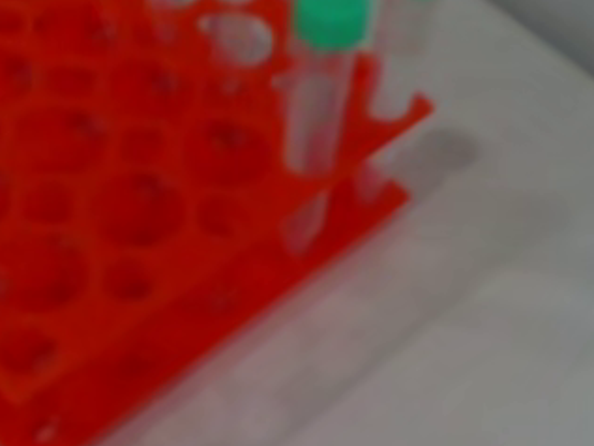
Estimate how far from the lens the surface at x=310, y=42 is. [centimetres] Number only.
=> 33.7
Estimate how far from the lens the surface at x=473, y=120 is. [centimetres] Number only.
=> 48.4
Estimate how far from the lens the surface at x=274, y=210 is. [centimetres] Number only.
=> 37.2
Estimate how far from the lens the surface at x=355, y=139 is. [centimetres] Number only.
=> 39.5
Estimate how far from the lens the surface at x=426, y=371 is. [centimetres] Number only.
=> 40.2
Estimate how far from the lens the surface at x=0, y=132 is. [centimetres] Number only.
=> 38.5
